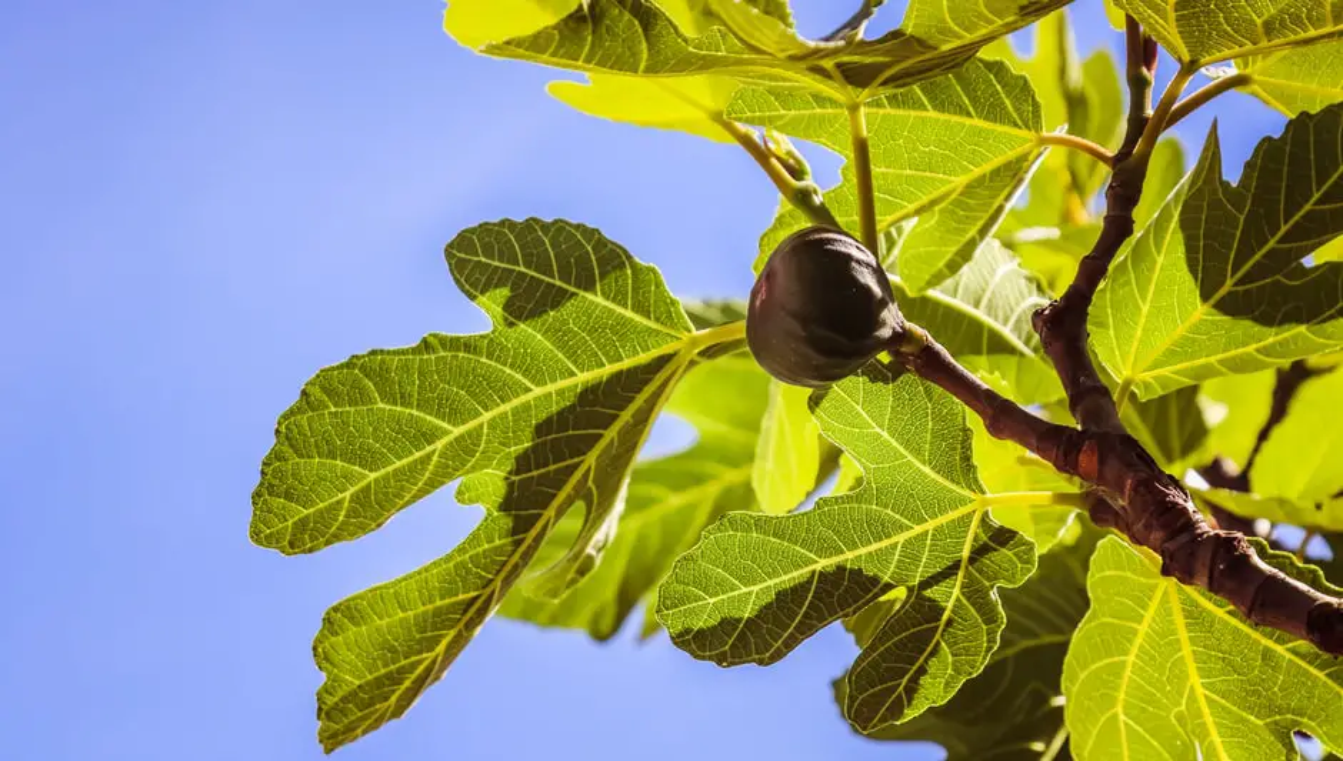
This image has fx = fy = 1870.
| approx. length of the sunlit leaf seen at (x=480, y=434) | 16.5 centimeters |
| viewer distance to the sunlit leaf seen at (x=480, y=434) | 53.6 centimeters |
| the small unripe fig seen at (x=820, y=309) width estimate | 4.0 centimeters |
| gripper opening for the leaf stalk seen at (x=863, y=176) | 0.4 centimeters |
